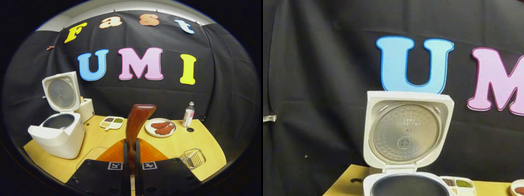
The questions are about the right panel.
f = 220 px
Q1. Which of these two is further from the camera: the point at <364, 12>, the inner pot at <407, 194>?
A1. the point at <364, 12>

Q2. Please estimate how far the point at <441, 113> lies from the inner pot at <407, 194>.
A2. Somewhere around 28.8 cm.

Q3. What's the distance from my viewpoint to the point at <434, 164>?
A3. I'd say 93.9 cm.

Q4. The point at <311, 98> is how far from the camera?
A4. It's about 97.4 cm away.

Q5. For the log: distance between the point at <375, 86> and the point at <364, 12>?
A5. The distance is about 38.9 cm.

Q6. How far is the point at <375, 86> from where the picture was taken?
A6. I'd estimate 95.4 cm.

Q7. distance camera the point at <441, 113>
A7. That's 58.0 cm.

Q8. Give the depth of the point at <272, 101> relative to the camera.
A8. That's 91.4 cm.

